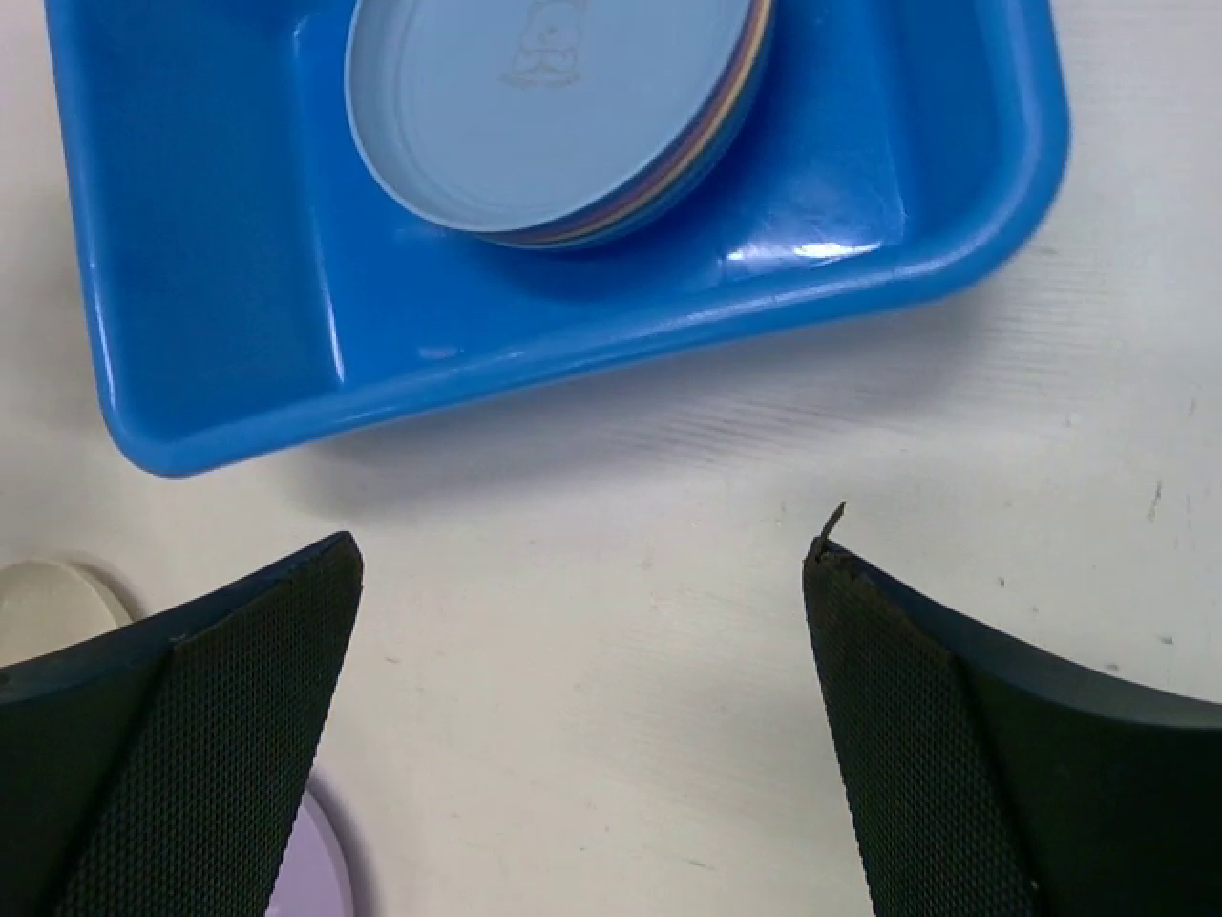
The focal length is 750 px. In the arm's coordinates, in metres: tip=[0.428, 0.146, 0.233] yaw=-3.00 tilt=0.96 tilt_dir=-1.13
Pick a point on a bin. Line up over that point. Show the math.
Bin: at (230, 249)
Going straight down, the gripper lands at: (777, 511)
Gap right in the picture ~ -0.279 m
Gap up in the picture ~ 0.137 m
Picture right, in the arm's axes = (cos(yaw), sin(yaw)) = (cos(-3.00), sin(-3.00)) = (-0.990, -0.141)
Picture up, in the arm's axes = (-sin(yaw), cos(yaw)) = (0.141, -0.990)
Move = gap right * picture right + gap up * picture up = -0.279 * (-0.990, -0.141) + 0.137 * (0.141, -0.990) = (0.296, -0.096) m
New position = tip + move = (0.428, 0.146) + (0.296, -0.096) = (0.724, 0.050) m
Distance to move = sqrt(0.296**2 + (-0.096)**2) = 0.311 m
Lined up to begin with (within 0.02 m)? 0.311 >= 0.02, so no
